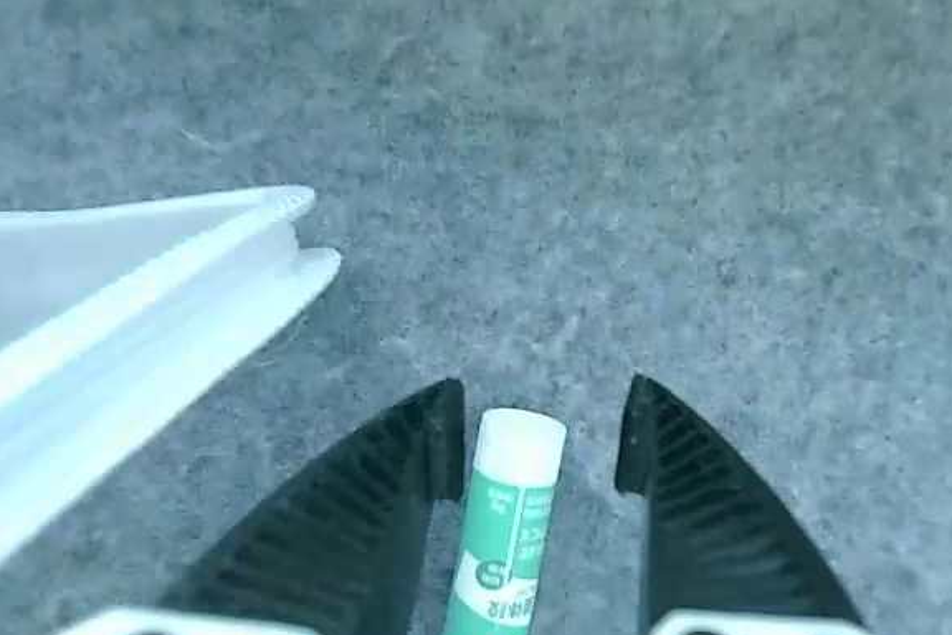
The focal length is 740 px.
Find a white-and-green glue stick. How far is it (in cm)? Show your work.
Location: (503, 543)
Opposite edges: (461, 529), (544, 545)
Apparent size = sqrt((544 - 461)^2 + (545 - 529)^2) = 85 px
Actual size ≈ 1.9 cm
Depth = focal length * actual size / apparent size = 740 * 1.9 / 85 = 16.5 cm
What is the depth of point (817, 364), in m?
0.173
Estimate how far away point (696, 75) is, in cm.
17.6
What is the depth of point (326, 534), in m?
0.091
